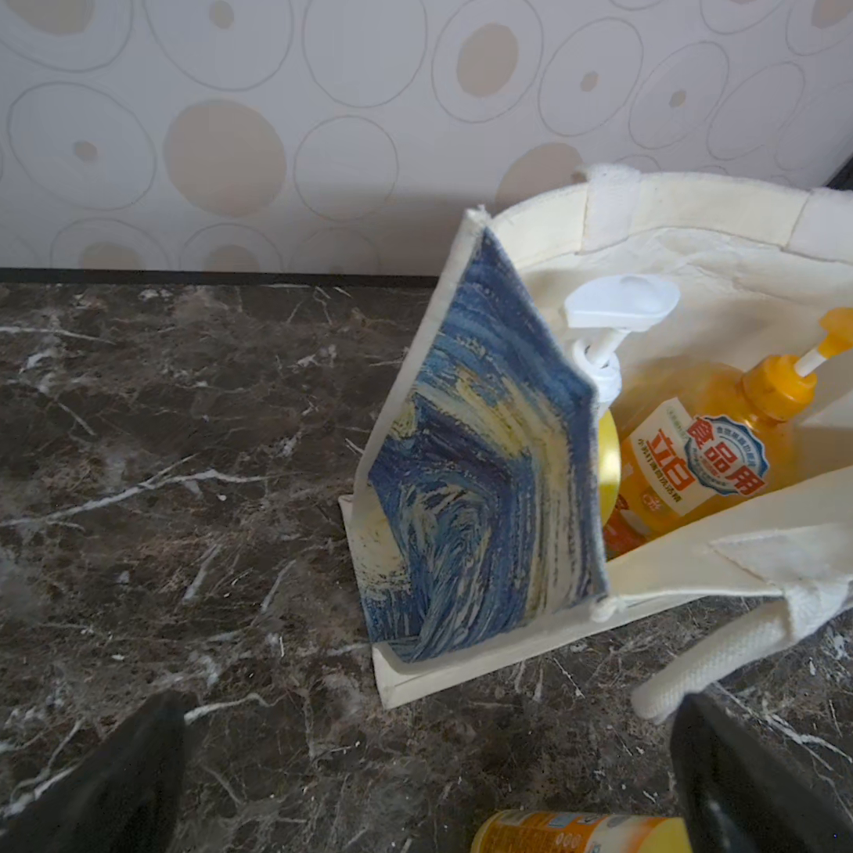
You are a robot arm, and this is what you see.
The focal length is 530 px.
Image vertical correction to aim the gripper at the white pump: Up.
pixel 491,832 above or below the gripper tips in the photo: Below.
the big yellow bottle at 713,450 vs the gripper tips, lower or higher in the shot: Higher.
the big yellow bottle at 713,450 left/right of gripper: Right.
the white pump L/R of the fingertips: Right.
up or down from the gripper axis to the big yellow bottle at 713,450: Down.
